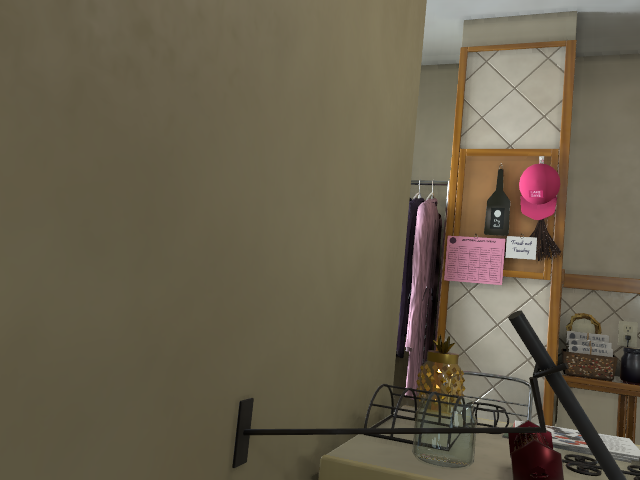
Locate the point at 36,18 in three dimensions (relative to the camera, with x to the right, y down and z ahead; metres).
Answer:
(-0.247, -0.193, 0.502)

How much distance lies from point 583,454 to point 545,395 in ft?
4.420

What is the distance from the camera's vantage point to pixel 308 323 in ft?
3.646

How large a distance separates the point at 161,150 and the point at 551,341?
91.12 inches

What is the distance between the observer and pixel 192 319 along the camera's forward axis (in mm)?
749

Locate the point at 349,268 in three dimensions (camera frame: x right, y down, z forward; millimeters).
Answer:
(67, 65, 1316)

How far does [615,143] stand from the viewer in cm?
306.6

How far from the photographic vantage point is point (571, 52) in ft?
8.790

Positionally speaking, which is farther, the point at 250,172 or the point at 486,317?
the point at 486,317

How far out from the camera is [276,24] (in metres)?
0.916

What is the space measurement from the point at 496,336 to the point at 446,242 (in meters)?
0.494

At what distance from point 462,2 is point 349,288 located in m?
1.979

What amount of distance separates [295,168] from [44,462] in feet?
2.031

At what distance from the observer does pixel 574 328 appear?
294.2 cm

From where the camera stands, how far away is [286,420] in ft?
3.422

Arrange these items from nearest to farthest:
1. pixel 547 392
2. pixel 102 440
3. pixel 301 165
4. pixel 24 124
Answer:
1. pixel 24 124
2. pixel 102 440
3. pixel 301 165
4. pixel 547 392

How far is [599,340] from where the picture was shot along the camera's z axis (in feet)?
9.295

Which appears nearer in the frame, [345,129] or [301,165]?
[301,165]

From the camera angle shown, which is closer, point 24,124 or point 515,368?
point 24,124

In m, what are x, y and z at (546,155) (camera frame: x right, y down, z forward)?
(1.045, -0.390, 2.662)

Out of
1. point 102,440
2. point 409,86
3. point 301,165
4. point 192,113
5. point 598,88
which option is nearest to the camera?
point 102,440

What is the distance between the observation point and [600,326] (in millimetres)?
2897

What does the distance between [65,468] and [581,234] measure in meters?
3.010
